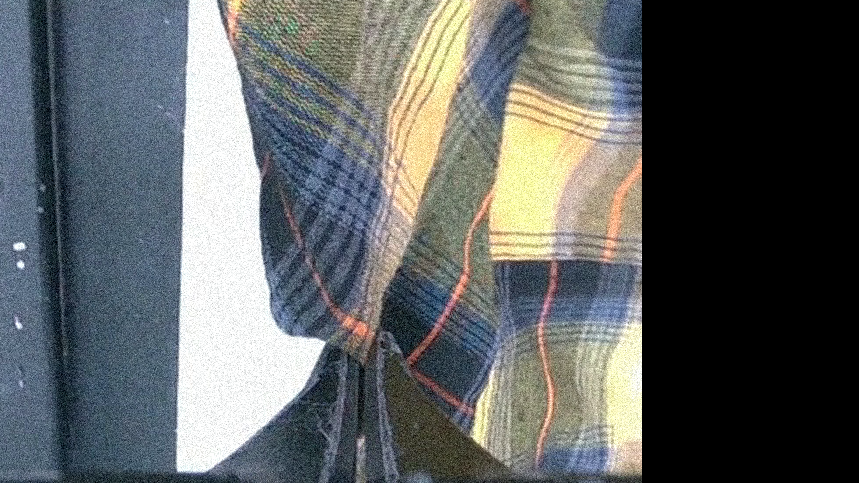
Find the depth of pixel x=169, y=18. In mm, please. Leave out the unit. 191
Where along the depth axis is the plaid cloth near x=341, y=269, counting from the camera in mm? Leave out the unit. 142
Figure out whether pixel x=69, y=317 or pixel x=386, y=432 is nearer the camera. pixel x=386, y=432
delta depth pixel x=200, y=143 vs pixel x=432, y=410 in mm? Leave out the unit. 106
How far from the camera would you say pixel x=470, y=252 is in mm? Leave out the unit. 213
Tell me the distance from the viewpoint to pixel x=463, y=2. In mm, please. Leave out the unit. 152
